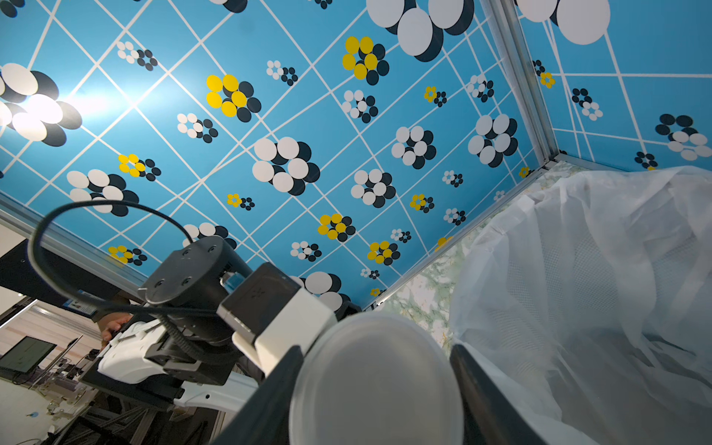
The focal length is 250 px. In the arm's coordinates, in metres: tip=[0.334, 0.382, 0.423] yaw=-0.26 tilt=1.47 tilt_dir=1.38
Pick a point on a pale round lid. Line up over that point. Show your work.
Pale round lid: pixel (375, 385)
Going straight down, the gripper lands at: (371, 359)
Error right in the picture ≈ 0.007 m
Error up in the picture ≈ -0.014 m
Picture right, in the arm's axes = (cos(yaw), sin(yaw)) = (cos(-0.26), sin(-0.26)) = (0.966, -0.257)
Picture up, in the arm's axes = (-sin(yaw), cos(yaw)) = (0.257, 0.966)
Move = error right × picture right + error up × picture up = 0.007 × (0.966, -0.257) + (-0.014) × (0.257, 0.966) = (0.003, -0.015) m
Target = tip + move = (0.334, 0.382) + (0.003, -0.015) = (0.337, 0.367) m
Length of the move = √(0.003² + (-0.015)²) = 0.015 m
Lined up to begin with (within 0.02 m)? 0.015 < 0.02, so yes
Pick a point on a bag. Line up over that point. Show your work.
Bag: pixel (577, 270)
Going straight down, the gripper lands at: (371, 359)
Error right in the picture ≈ 0.138 m
Error up in the picture ≈ 0.163 m
Picture right, in the arm's axes = (cos(yaw), sin(yaw)) = (cos(-0.26), sin(-0.26)) = (0.966, -0.257)
Picture up, in the arm's axes = (-sin(yaw), cos(yaw)) = (0.257, 0.966)
Move = error right × picture right + error up × picture up = 0.138 × (0.966, -0.257) + 0.163 × (0.257, 0.966) = (0.175, 0.122) m
Target = tip + move = (0.334, 0.382) + (0.175, 0.122) = (0.509, 0.504) m
Length of the move = √(0.175² + 0.122²) = 0.213 m
Lined up to begin with (within 0.02 m)? 0.213 ≥ 0.02, so no
